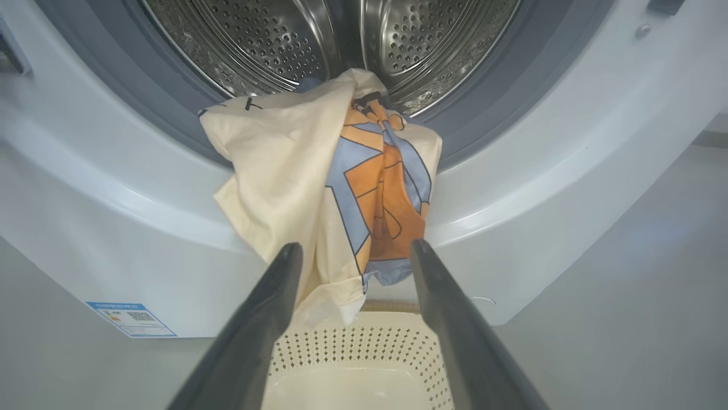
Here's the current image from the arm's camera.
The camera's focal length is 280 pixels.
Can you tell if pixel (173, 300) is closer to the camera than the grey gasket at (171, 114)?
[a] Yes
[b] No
[b] No
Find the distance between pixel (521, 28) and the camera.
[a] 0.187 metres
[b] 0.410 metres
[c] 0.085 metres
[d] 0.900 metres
[a] 0.187 metres
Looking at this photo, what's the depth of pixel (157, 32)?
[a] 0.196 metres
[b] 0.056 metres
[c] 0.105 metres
[a] 0.196 metres
